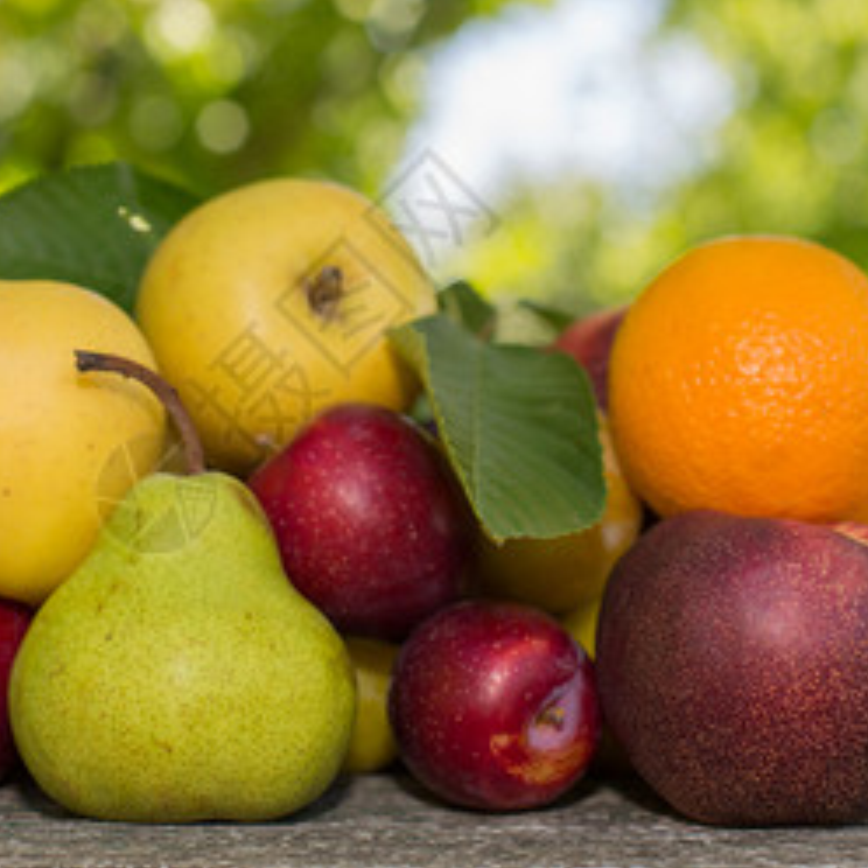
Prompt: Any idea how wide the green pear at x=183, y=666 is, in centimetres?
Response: 6.8 centimetres.

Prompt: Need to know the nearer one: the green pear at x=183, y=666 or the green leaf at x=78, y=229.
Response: The green pear.

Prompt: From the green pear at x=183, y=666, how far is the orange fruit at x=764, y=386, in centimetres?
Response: 13.9 centimetres.

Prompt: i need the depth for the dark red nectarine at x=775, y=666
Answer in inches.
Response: 17.1 inches.

